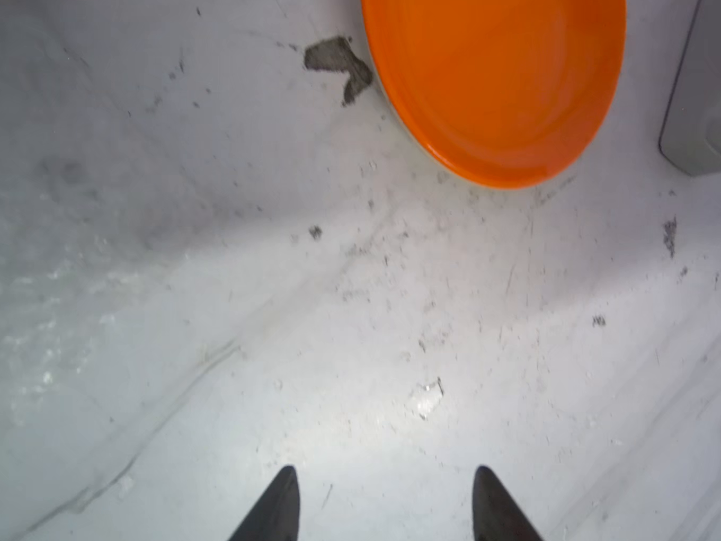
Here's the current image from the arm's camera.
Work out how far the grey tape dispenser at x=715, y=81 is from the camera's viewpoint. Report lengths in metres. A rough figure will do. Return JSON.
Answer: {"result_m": 0.21}
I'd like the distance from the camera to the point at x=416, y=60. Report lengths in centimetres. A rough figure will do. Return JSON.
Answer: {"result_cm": 17}
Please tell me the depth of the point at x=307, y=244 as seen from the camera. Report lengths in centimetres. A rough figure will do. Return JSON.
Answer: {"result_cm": 18}
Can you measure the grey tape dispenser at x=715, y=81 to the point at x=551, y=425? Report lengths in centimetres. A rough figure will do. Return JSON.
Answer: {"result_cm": 23}
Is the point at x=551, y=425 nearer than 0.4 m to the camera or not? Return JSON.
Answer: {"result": true}
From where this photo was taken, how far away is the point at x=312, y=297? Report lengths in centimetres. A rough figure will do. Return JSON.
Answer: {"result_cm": 18}
